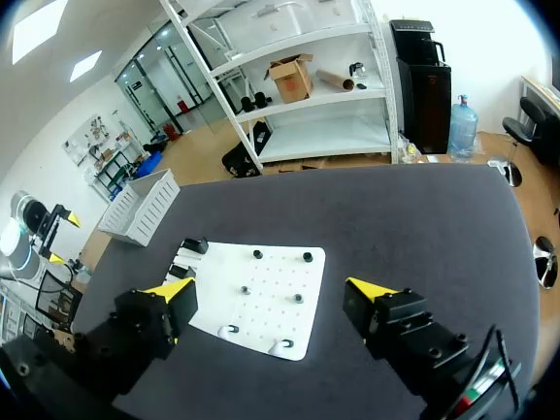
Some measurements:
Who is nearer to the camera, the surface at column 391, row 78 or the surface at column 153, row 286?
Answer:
Looks like the surface at column 153, row 286.
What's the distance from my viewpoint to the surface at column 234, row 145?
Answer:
It's about 2474 millimetres away.
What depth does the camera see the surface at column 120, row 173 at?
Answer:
3143 millimetres from the camera.
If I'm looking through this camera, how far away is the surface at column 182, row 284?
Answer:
Roughly 92 millimetres from the viewpoint.
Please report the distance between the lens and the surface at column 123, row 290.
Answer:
Estimated at 386 millimetres.
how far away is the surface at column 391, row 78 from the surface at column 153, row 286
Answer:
Around 1390 millimetres, point to point.
